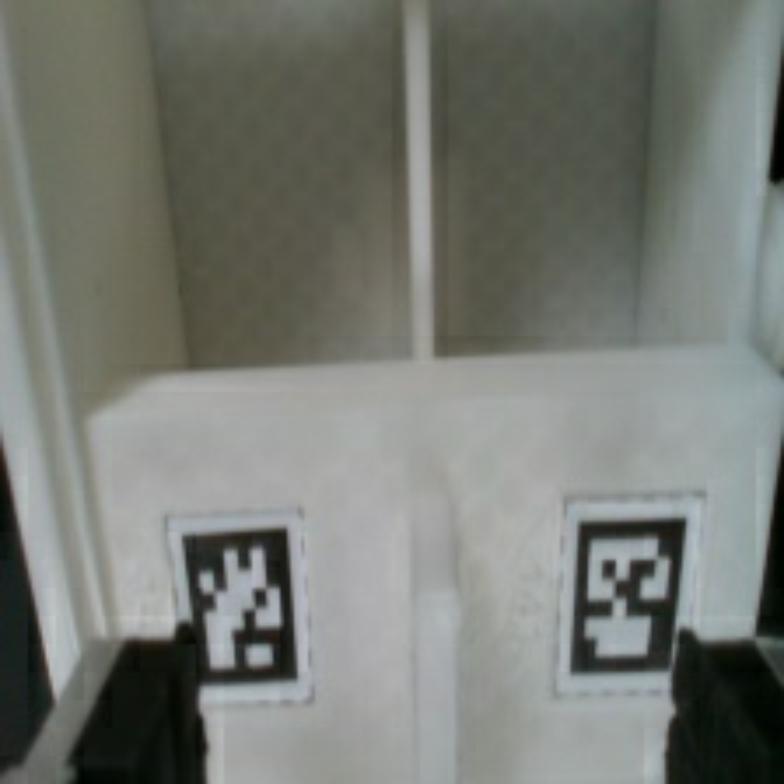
The true width of the wall tags is 2.3 cm.
